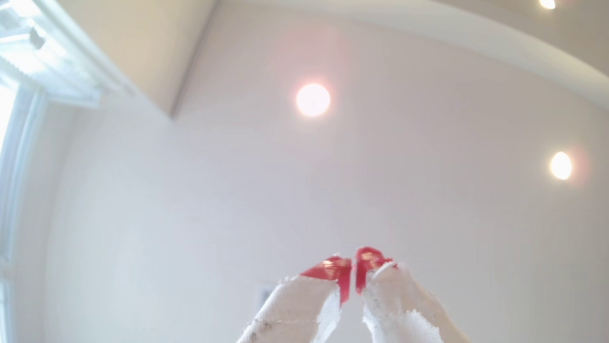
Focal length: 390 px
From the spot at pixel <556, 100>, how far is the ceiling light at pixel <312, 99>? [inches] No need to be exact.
23 in.

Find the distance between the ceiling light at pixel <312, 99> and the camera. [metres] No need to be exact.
0.77 m.

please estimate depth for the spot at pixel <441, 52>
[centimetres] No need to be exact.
78 cm.

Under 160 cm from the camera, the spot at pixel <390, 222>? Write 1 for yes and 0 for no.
1

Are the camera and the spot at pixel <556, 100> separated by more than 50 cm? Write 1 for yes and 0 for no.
1

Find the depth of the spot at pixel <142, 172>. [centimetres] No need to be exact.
77 cm.

